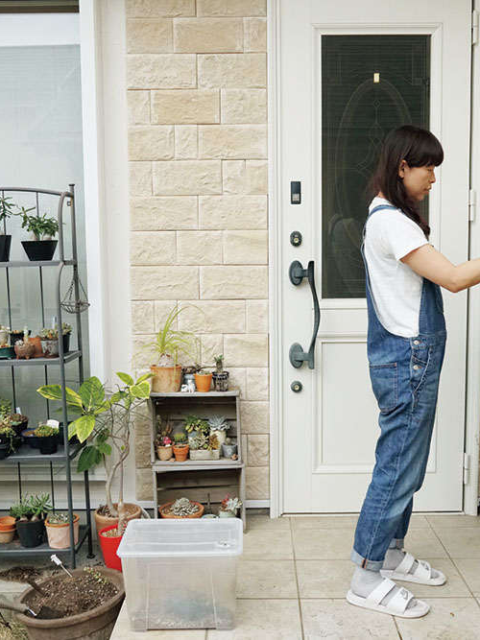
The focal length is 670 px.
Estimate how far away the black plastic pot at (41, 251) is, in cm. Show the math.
Opposite edges: (21, 244), (57, 242)
Real span ≈ 15.0 cm
Apparent span = √((57 - 21)² + (244 - 242)²) = 36 px
Depth = focal length · real span / apparent span = 670 · 15.0 / 36 = 279.2 cm
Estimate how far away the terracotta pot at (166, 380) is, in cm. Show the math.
Opposite edges: (151, 378), (181, 378)
Real span ≈ 13.4 cm
Apparent span = 181 - 151 = 30 px
Depth = focal length · real span / apparent span = 670 · 13.4 / 30 = 299.3 cm
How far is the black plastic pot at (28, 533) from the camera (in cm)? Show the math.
Opposite edges: (29, 520), (29, 548)
Real span ≈ 11.7 cm
Apparent span = 548 - 520 = 28 px
Depth = focal length · real span / apparent span = 670 · 11.7 / 28 = 280.0 cm
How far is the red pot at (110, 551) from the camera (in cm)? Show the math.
Opposite edges: (113, 525), (113, 569)
Real span ≈ 18.4 cm
Apparent span = 569 - 525 = 44 px
Depth = focal length · real span / apparent span = 670 · 18.4 / 44 = 280.2 cm
